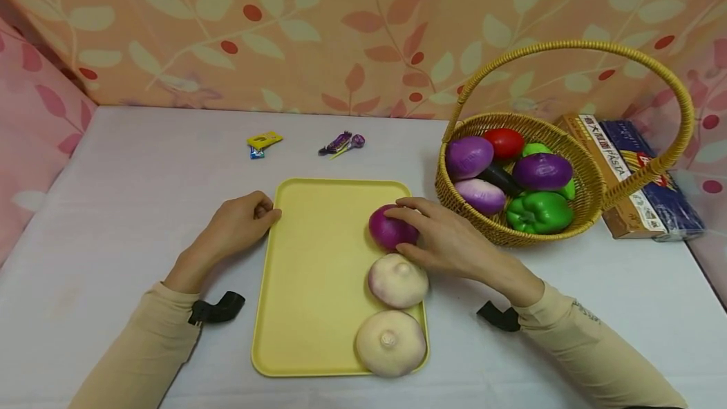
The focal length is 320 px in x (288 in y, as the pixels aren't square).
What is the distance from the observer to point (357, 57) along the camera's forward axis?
0.493m

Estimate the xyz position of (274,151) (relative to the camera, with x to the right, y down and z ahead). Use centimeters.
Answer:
(-15.6, -10.3, 56.0)

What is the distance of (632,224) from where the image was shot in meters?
0.516

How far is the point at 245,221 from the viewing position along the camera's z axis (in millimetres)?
421

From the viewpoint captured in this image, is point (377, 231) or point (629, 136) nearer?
point (377, 231)

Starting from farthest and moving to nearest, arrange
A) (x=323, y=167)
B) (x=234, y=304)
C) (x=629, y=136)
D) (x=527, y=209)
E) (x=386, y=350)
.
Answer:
(x=629, y=136)
(x=323, y=167)
(x=527, y=209)
(x=234, y=304)
(x=386, y=350)

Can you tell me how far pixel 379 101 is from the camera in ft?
1.927

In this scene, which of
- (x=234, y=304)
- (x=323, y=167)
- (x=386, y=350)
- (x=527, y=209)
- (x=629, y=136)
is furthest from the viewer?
(x=629, y=136)

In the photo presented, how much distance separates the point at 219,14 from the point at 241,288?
16.09 inches

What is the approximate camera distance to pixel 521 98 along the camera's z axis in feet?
1.908

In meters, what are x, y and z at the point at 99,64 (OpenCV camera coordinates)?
(-0.407, -0.239, 0.488)

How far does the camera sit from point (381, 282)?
408 millimetres

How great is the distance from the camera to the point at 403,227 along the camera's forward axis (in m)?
0.440

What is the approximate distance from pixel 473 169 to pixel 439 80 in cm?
19.9

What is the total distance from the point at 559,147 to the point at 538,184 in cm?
12.3

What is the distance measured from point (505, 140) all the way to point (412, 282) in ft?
1.056

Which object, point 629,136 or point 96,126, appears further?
point 629,136

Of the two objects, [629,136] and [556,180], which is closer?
[556,180]

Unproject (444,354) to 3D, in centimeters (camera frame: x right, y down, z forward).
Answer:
(10.3, 21.2, 42.1)

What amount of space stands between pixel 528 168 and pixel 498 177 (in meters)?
0.047

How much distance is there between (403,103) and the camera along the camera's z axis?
59.0cm

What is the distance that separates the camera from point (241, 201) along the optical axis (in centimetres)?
44.6

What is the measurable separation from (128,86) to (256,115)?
20.7 centimetres
